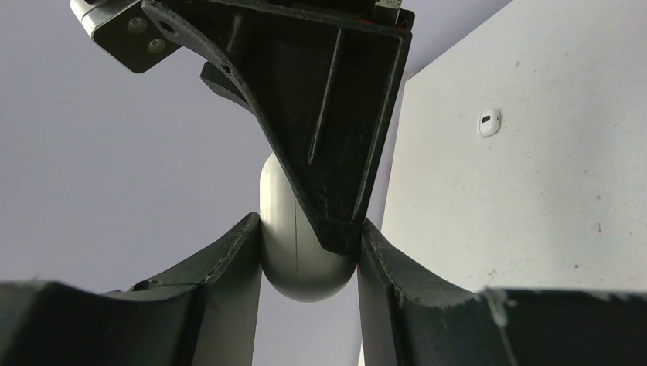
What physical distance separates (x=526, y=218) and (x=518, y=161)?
0.342 feet

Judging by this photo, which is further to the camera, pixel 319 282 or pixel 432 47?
pixel 432 47

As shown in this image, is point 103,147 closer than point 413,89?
Yes

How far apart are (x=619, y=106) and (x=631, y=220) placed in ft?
0.530

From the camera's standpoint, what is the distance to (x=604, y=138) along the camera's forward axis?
45.3 cm

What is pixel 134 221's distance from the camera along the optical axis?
2.153ft

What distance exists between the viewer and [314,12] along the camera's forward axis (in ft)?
0.375

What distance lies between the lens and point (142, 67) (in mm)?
181

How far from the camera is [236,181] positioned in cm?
76.0

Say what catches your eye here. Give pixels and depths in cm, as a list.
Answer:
- charging case (294, 263): 12.3 cm
- table (553, 228): 47.4 cm

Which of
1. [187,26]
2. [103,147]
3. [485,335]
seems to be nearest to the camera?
[485,335]

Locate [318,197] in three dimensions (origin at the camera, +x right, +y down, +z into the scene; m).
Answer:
(-0.002, 0.005, 0.120)

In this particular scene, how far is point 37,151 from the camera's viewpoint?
613 millimetres

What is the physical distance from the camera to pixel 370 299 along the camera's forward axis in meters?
0.104

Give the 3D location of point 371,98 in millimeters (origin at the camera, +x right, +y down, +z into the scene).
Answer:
(17, -30, 118)

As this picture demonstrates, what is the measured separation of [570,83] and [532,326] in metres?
0.641

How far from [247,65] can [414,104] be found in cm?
88.1

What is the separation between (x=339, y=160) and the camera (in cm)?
12.0
